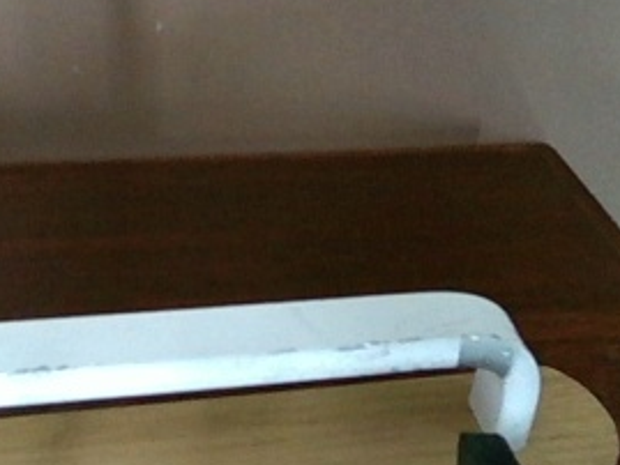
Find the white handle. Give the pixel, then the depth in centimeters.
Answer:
[26, 353], 15.0 centimeters

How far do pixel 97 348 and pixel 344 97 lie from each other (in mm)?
175

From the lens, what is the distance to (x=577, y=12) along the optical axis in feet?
1.007

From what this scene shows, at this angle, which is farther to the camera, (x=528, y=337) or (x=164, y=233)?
(x=164, y=233)

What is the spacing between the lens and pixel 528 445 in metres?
0.202

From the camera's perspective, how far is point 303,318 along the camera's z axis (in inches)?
6.54

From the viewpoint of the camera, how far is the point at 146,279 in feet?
0.808

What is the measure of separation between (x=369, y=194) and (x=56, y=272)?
0.104 m

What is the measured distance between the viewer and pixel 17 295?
0.235 m

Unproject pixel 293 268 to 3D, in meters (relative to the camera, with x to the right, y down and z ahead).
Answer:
(-0.005, 0.010, 0.256)

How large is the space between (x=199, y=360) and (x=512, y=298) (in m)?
0.124

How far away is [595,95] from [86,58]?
18.4cm

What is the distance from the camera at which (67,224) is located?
0.263 meters

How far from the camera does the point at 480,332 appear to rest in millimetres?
173

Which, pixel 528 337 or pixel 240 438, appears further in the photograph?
pixel 528 337

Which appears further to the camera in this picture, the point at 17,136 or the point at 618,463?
the point at 17,136

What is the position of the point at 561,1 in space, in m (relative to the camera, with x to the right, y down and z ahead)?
(0.086, -0.079, 0.303)

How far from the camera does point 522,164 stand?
31.8 cm
